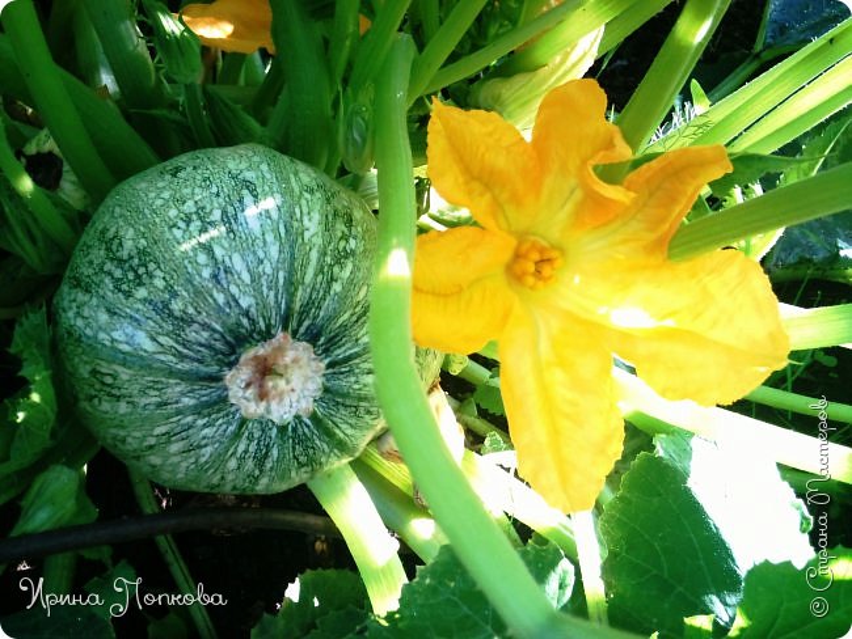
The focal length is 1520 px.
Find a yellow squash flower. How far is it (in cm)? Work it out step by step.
Location: (582, 280)
Opposite edges: (437, 104), (673, 398)
Size in pixels = √((673 − 437)² + (398 − 104)²) = 377 px
Real size ≈ 15.4 cm
Distance from the camera = focal length × real size / size in pixels = 1520 × 15.4 / 377 = 62.1 cm
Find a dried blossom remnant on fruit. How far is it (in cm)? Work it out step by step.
Location: (277, 380)
Opposite edges: (228, 397), (324, 364)
Size in pixels = √((324 − 228)² + (397 − 364)²) = 102 px
Real size ≈ 4.1 cm
Distance from the camera = focal length × real size / size in pixels = 1520 × 4.1 / 102 = 61.1 cm
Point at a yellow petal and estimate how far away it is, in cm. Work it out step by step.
Location: (560, 407)
Opposite edges: (542, 318), (581, 510)
Size in pixels = √((581 − 542)² + (510 − 318)²) = 196 px
Real size ≈ 8.0 cm
Distance from the camera = focal length × real size / size in pixels = 1520 × 8.0 / 196 = 62.0 cm
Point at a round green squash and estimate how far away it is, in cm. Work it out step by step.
Location: (224, 322)
Opposite edges: (222, 149), (224, 490)
Size in pixels = √((224 − 222)² + (490 − 149)²) = 341 px
Real size ≈ 13.9 cm
Distance from the camera = focal length × real size / size in pixels = 1520 × 13.9 / 341 = 62.0 cm
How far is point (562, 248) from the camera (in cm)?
65.1
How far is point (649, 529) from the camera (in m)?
0.650
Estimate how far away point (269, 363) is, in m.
0.619
